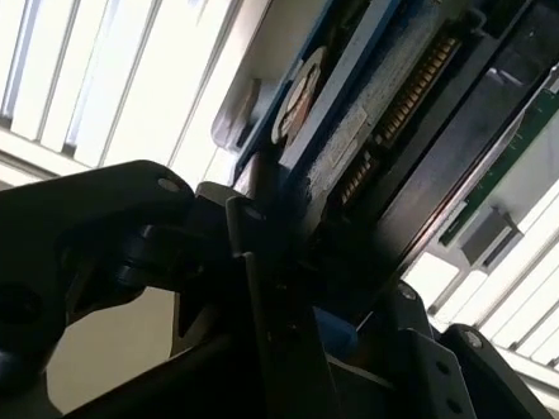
> Which one is closer up, the surface at (48, 33) or the surface at (207, 190)?
surface at (207, 190)
> At what distance from the camera does the surface at (451, 270) appear (centimetres)? Leave out the unit.
35.6
> What's the depth to the surface at (355, 409) (centimetres)? Leave out the unit.
8.5
> The surface at (500, 115): less than 20 cm from camera? Yes or no?
yes
